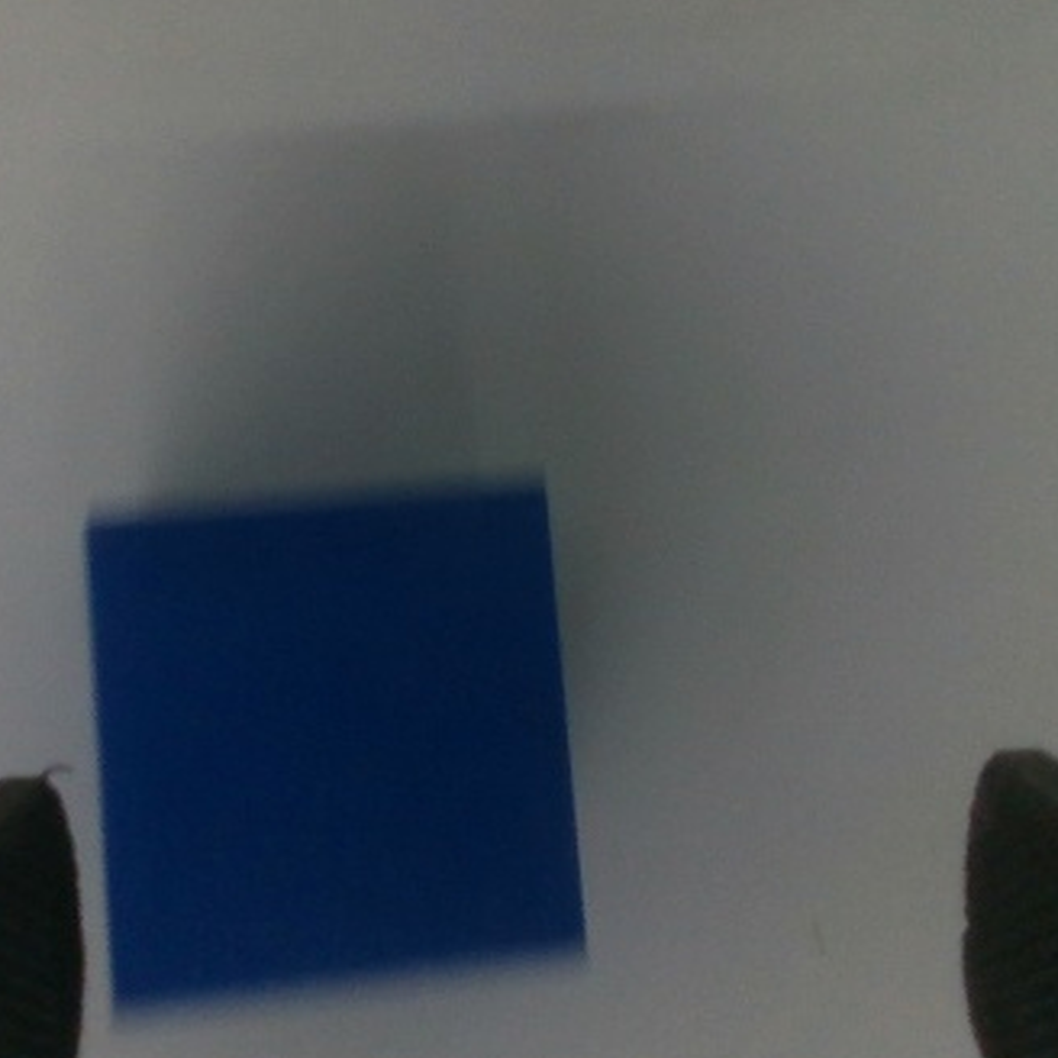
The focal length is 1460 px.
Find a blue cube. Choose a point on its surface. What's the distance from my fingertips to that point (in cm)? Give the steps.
Where the fingertips would meet: at (532, 858), depth ≈ 11.9 cm
Blue cube: at (337, 727), depth ≈ 15.8 cm
Forward = object depth - fingertip depth = 15.8 - 11.9 = 3.9 cm
Right of the fingertips ≈ -2.0 cm
Down from the fingertips ≈ -0.5 cm
Straight-line distance = sqrt(forward^2 + right^2 + down^2) = sqrt(3.9^2 + (-2.0)^2 + (-0.5)^2) = 4.4 cm
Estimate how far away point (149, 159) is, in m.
0.209
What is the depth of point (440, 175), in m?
0.214
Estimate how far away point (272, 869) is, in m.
0.157
